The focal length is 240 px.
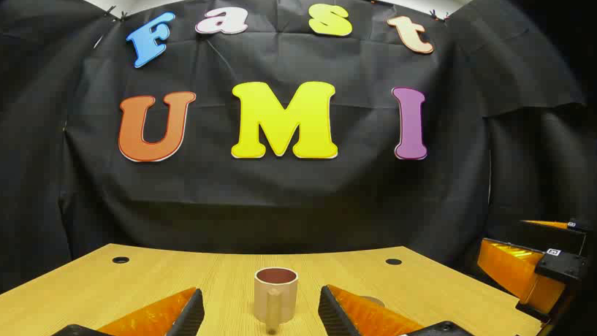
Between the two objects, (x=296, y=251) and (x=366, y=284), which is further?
(x=296, y=251)

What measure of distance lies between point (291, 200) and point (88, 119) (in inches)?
32.88

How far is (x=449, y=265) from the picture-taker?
690 millimetres

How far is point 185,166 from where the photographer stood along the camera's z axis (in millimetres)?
683

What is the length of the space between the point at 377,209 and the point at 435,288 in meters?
0.383

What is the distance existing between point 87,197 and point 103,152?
0.663 feet

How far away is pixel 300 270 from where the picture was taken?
0.562m

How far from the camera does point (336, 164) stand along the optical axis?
0.755m

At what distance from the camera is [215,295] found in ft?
1.288

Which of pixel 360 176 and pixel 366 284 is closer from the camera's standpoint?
pixel 366 284

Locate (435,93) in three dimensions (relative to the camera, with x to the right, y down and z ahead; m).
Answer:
(0.574, -0.363, 0.809)

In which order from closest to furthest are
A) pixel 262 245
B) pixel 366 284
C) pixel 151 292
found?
pixel 151 292 < pixel 366 284 < pixel 262 245

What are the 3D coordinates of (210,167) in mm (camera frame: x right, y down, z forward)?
(-275, -6, 695)

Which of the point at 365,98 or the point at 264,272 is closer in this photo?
the point at 264,272

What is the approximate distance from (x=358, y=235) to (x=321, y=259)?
17.6cm

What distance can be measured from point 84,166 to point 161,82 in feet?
1.476

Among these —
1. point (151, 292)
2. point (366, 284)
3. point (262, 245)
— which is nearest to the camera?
point (151, 292)

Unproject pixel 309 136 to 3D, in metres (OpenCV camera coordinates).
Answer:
(0.037, -0.118, 0.755)

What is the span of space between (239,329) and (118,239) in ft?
2.142

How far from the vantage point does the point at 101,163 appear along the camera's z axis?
0.596 m

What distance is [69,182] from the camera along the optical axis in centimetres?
53.7

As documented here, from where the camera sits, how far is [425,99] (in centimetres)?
82.0

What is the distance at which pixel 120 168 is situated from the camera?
62.3cm
